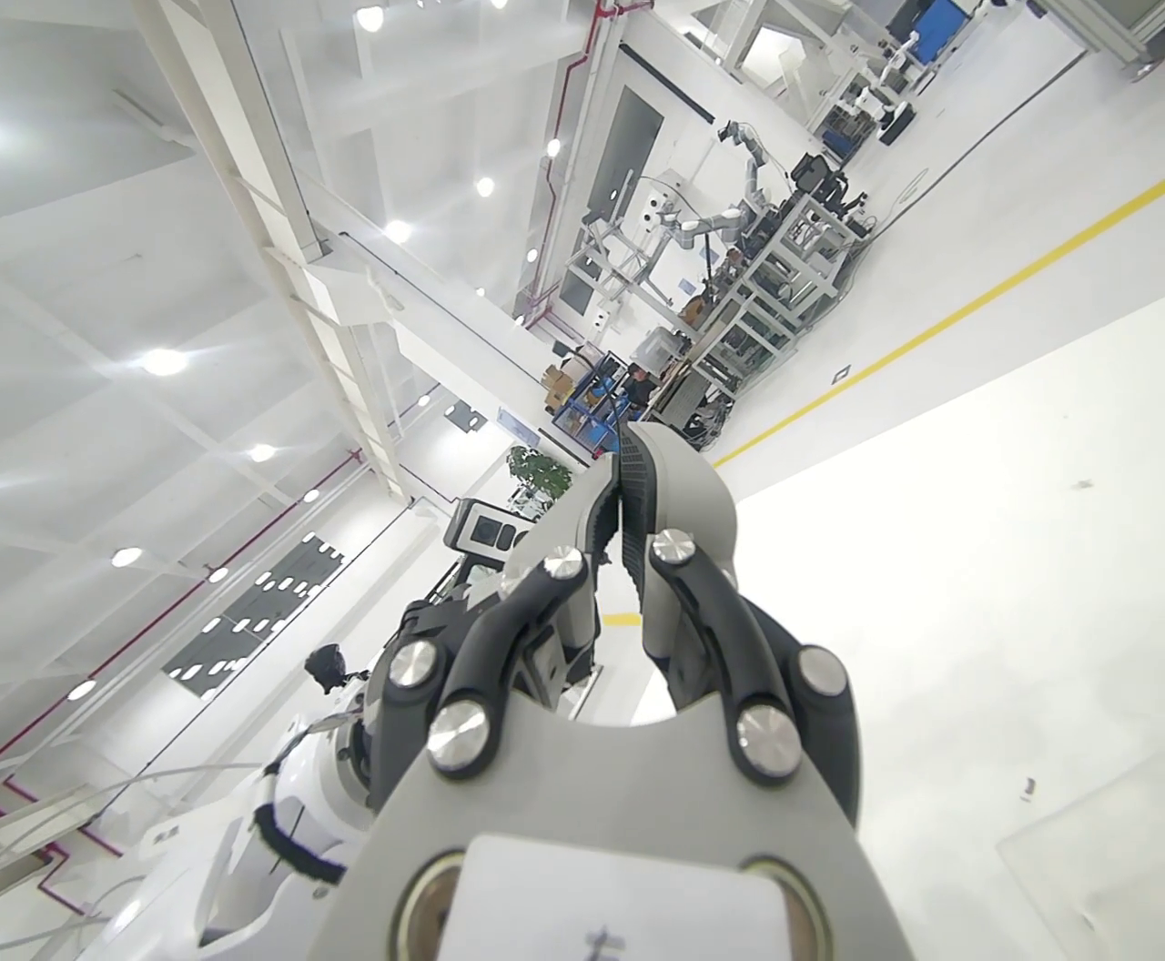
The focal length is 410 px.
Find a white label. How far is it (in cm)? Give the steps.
Pixel: (528, 899)
Edge pixels: (454, 898), (782, 898)
Apparent span = 782 − 454 = 328 px
Physical span ≈ 3.7 cm
Depth = focal length × physical span / apparent span = 410 × 3.7 / 328 = 4.6 cm
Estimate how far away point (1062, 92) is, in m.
2.426
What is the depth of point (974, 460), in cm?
38.3
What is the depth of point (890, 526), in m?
0.417
